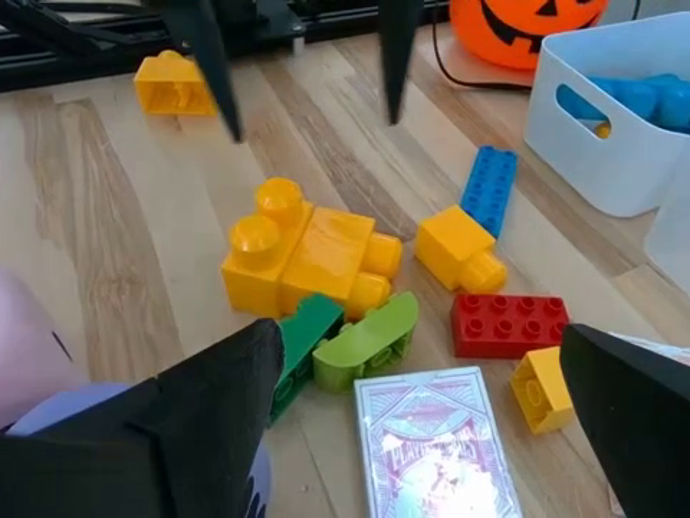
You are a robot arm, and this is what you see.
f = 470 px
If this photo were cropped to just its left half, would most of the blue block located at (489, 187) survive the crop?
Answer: No
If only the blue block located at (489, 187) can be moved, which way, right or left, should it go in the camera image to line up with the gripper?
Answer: Left
